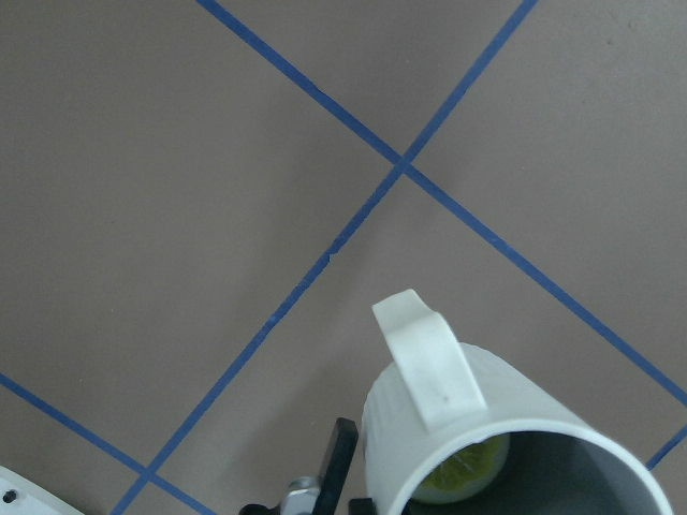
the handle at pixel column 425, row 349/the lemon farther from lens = lemon
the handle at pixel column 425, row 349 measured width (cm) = 2.0
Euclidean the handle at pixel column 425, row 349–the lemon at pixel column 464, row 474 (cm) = 10.2
